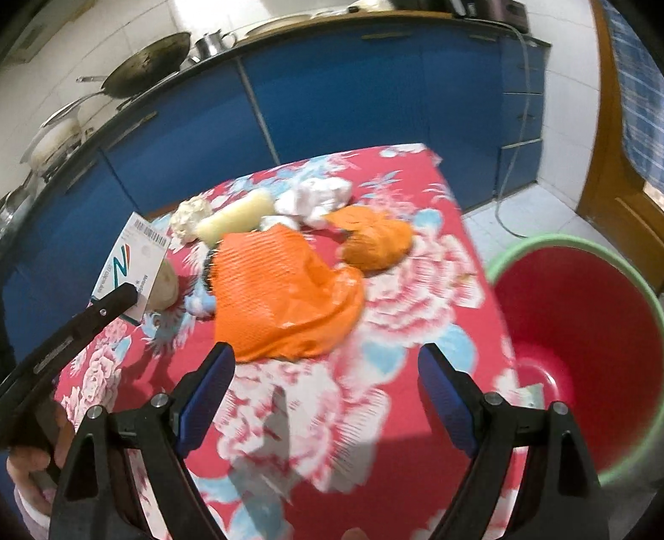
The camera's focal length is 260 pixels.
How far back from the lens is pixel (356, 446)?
0.121m

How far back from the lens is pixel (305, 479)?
0.112m

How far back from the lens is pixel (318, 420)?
0.136m

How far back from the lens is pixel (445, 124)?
0.677m

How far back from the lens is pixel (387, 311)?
0.174m

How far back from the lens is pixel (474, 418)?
0.061m

